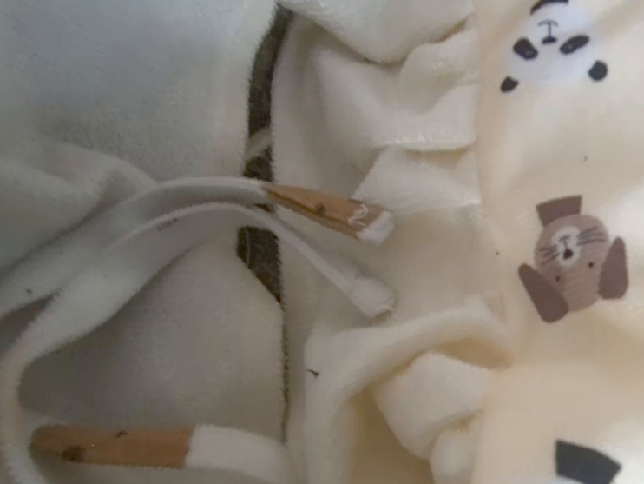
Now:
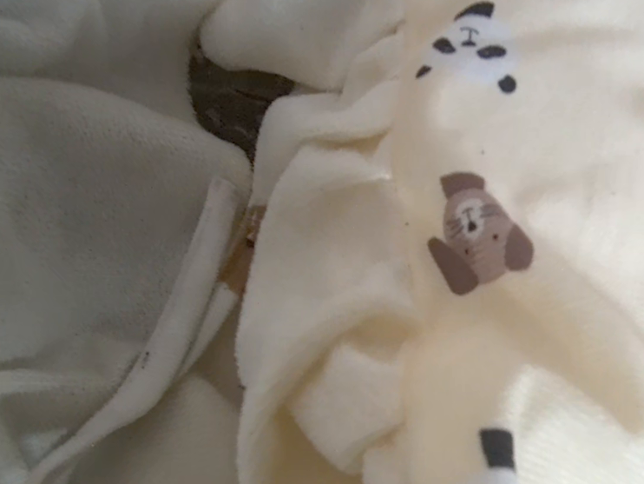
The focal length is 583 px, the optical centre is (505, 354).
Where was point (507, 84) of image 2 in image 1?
moved
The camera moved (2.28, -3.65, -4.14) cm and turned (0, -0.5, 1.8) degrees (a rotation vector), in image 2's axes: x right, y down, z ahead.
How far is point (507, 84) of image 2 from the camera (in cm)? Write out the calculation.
In image 1: it moved, so can't triangulate
Depth by eye ~ 14.6 cm
